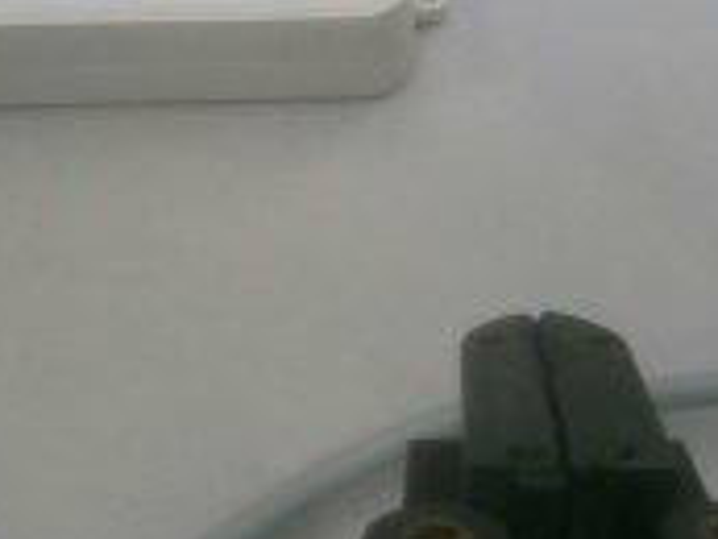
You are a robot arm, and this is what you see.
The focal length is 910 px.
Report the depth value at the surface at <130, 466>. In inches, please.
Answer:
7.3 inches
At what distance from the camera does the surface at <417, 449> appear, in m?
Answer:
0.093 metres
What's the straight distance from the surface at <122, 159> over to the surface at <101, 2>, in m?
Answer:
0.035 metres
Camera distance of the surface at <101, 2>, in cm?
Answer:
20.5 centimetres
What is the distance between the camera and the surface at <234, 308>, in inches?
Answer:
7.9 inches
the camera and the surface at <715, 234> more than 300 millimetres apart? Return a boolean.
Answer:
False
